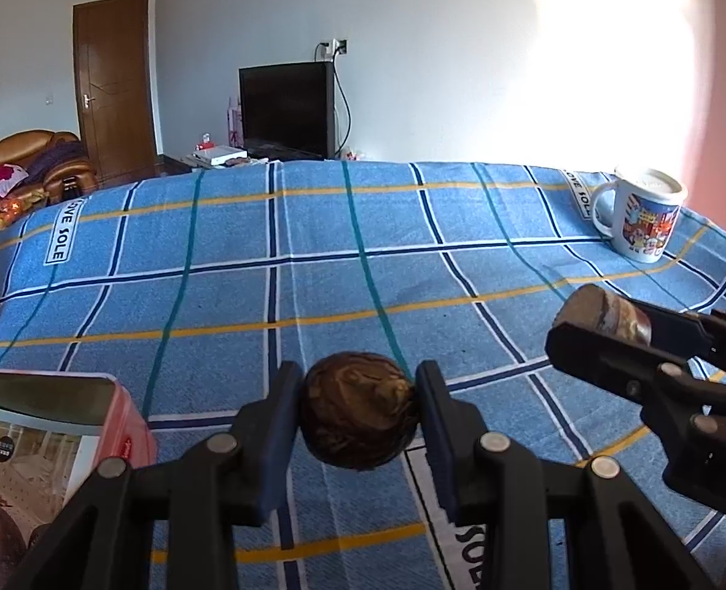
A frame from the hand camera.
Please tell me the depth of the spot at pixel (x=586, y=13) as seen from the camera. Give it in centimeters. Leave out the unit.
72.1
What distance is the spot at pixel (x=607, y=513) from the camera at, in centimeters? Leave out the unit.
5.2
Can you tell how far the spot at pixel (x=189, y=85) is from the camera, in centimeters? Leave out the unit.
266.4
